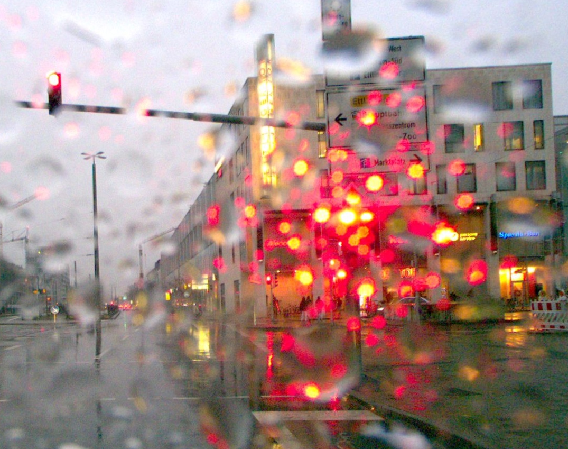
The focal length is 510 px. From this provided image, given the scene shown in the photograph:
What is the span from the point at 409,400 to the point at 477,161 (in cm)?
560

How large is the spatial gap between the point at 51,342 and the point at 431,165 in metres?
32.4

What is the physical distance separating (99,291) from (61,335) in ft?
24.6

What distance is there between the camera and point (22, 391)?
7.52m

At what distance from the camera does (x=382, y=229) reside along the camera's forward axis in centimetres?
4899

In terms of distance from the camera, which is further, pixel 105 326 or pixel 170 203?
pixel 170 203

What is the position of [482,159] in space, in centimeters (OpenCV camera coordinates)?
(361, -115, 1164)

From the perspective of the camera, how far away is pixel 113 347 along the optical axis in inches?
599

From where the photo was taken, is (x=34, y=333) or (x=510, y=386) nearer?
(x=510, y=386)

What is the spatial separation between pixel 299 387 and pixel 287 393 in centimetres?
76

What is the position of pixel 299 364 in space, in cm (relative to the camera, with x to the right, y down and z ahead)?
(30, 318, 1210)

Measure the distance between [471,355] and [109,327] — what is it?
42.9 meters

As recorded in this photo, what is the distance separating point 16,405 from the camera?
21.1ft

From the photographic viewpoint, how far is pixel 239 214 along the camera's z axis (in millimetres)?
52265

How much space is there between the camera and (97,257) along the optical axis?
1700 inches

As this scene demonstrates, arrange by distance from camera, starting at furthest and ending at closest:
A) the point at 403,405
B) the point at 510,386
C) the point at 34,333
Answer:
the point at 34,333 → the point at 510,386 → the point at 403,405

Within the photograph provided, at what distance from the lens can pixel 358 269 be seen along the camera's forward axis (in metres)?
57.7

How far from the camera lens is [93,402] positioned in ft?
22.4

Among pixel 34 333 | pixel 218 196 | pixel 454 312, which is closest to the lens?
pixel 454 312

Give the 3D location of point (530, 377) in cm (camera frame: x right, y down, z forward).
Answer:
(386, 254, 953)

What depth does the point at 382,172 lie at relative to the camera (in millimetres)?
11654

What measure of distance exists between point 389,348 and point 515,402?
7.35 meters

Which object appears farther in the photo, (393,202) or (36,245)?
(393,202)
